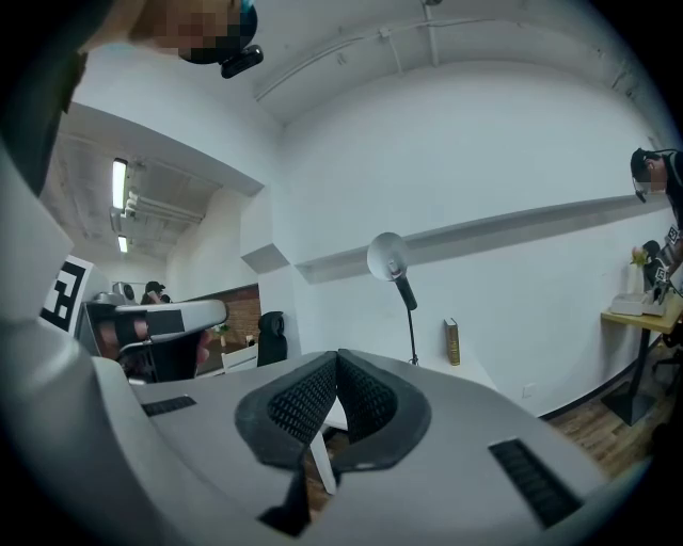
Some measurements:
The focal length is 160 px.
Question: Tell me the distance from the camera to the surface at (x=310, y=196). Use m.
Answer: 1.14

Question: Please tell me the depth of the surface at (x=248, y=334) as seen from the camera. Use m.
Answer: 1.65

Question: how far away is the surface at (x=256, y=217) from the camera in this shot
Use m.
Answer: 1.13

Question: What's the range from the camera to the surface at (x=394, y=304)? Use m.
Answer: 0.98

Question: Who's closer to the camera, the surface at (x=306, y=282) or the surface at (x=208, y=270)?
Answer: surface at (x=306, y=282)

